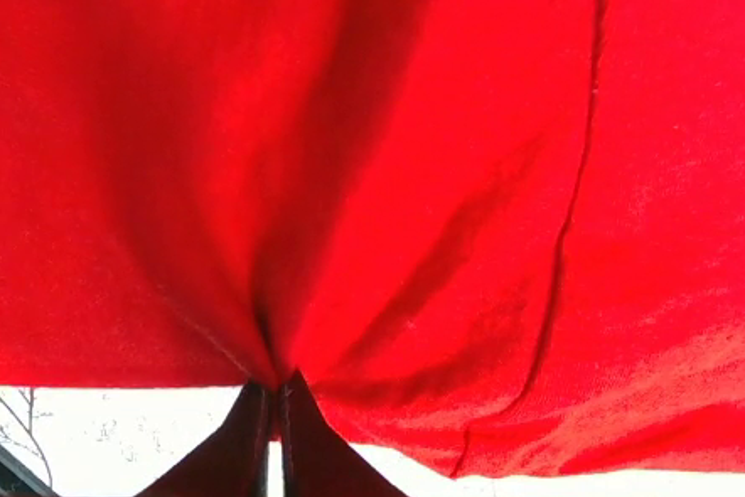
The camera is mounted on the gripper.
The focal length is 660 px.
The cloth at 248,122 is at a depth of 10cm.
